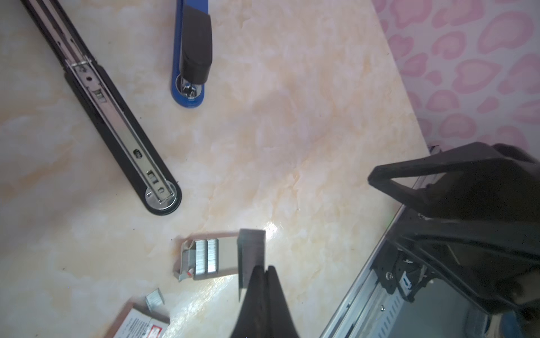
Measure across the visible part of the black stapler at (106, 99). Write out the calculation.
True size ≈ 3.3 cm
Opposite edges: (86, 112), (118, 92)
Size in pixels = sqrt((118 - 86)^2 + (112 - 92)^2) = 38 px
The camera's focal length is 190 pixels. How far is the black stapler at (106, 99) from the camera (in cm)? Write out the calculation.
Depth = focal length * true size / size in pixels = 190 * 3.3 / 38 = 16.5 cm
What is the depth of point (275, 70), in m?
0.294
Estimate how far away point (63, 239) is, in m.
0.166
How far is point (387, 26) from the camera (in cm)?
50.0
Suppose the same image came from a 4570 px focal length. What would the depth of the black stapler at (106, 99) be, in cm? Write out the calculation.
Depth = focal length * true size / size in pixels = 4570 * 3.3 / 38 = 396.9 cm
